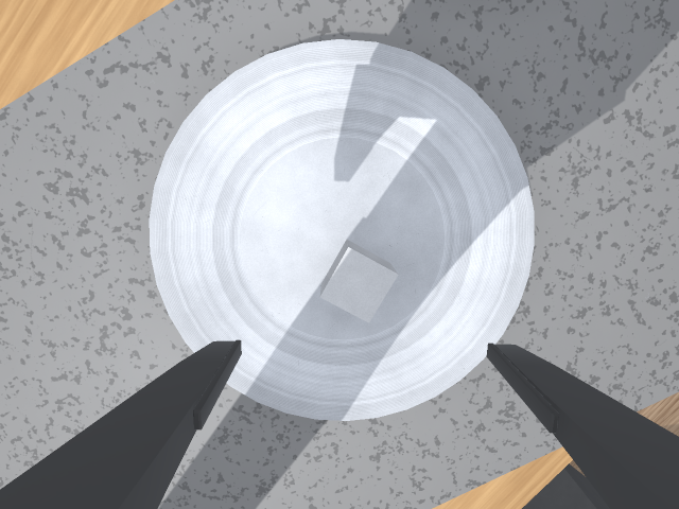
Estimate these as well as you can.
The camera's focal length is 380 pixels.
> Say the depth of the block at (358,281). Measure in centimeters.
20.7
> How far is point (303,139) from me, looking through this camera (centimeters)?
21.9
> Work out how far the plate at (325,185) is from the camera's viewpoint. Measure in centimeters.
22.5
